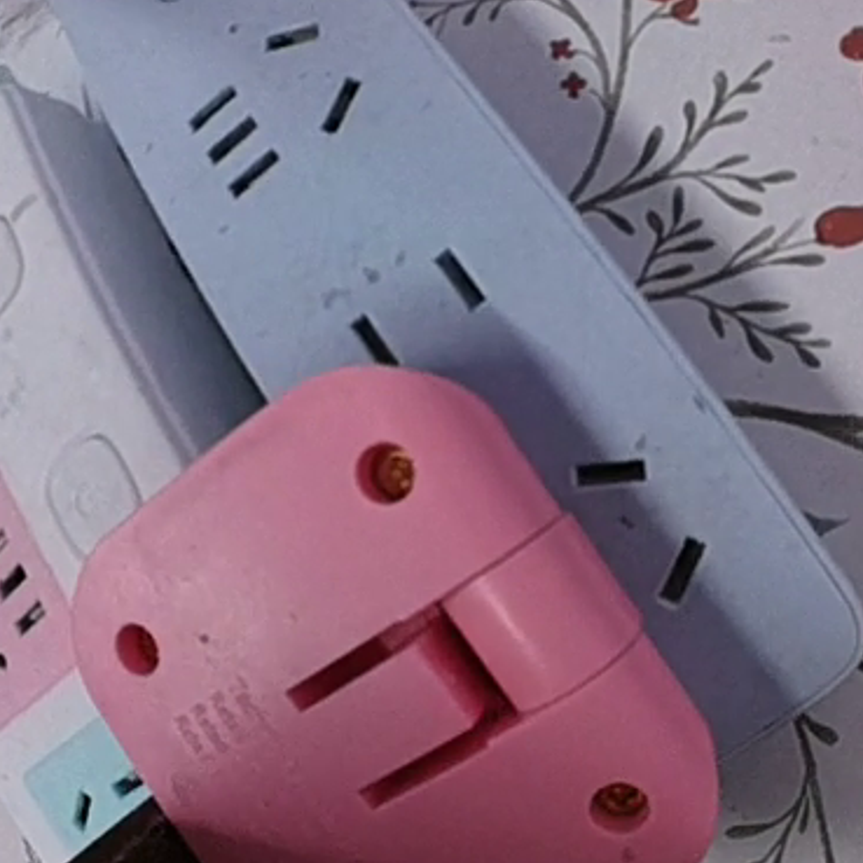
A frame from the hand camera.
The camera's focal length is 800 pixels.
### Starting a slow upward pan at the bottom of the picture, which would a viewer see before the other: the pale blue power strip at <384, 204> or the pink plug at <394, 672>?
the pink plug

### A graduated filter darkens the photo progressively toward its bottom edge. Which of the pale blue power strip at <384, 204> or the pink plug at <394, 672> gets darkened more?
the pink plug

